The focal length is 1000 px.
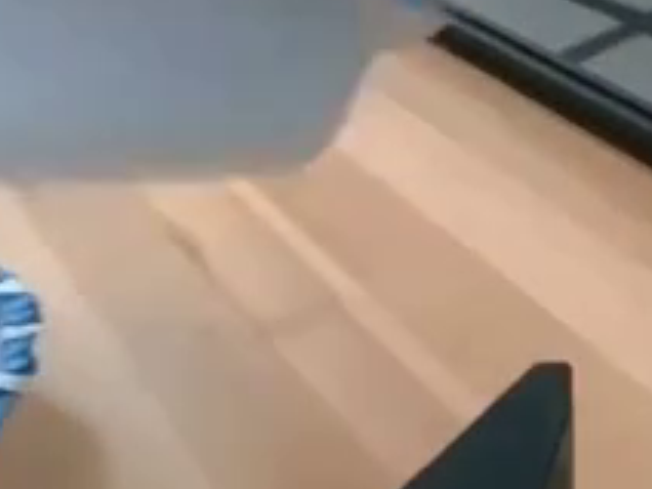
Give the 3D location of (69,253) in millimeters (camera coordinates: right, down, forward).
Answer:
(-116, 5, 514)

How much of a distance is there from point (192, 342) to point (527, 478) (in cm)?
37.4

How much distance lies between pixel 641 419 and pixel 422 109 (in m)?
0.257

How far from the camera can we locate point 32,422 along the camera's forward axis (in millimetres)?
423

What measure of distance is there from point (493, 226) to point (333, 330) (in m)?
0.092

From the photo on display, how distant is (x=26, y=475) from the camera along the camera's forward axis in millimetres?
401

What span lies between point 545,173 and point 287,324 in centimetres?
14.9

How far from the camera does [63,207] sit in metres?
0.548

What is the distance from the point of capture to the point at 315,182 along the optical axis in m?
0.522

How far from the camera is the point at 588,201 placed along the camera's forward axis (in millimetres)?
462

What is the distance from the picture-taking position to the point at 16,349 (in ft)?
1.292

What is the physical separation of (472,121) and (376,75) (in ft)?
0.277

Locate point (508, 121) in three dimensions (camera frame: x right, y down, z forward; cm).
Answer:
(9.9, -6.6, 53.4)

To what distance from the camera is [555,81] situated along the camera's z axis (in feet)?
1.738

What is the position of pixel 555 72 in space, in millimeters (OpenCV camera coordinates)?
(126, -95, 539)

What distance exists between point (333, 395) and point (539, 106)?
22.5cm

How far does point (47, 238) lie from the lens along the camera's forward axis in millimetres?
527

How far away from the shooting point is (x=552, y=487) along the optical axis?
7.6 cm
